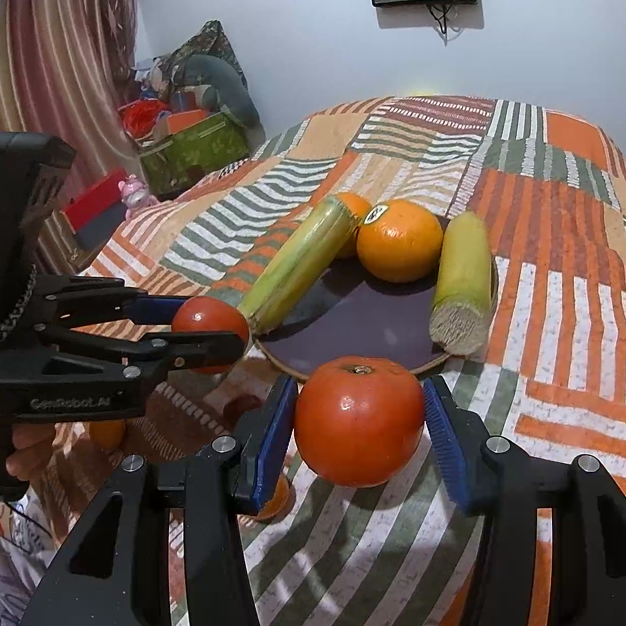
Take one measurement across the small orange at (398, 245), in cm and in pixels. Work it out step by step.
True span: about 6.3 cm
Endpoints: (391, 281), (407, 201)
Span in pixels = sqrt((407 - 391)^2 + (281 - 201)^2) = 82 px
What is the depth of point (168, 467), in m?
0.07
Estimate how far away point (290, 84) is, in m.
1.22
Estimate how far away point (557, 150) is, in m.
0.37
